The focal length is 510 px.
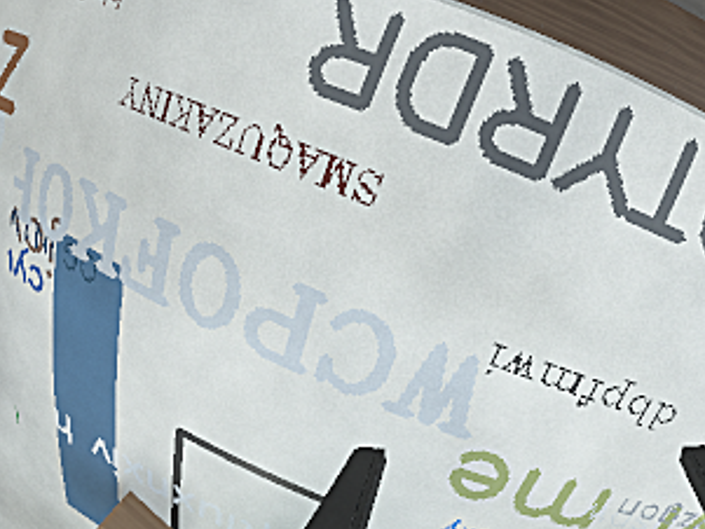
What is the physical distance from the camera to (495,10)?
0.69 m

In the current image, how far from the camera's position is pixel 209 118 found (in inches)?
5.25

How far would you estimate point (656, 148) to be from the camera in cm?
10.3

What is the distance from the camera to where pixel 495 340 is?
0.418ft

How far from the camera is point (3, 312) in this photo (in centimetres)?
18.3

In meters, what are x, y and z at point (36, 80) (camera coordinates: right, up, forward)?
(-0.117, 0.061, 0.150)

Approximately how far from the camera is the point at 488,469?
0.456 ft

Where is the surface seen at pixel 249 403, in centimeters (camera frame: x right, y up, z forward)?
(-3.4, -4.3, 15.5)

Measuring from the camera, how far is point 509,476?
138 mm

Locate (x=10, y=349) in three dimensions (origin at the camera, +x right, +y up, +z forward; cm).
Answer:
(-15.3, -3.7, 18.8)

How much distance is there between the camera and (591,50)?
664 mm

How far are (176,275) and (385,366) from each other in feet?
0.22

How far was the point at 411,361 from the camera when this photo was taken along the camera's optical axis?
5.33 inches
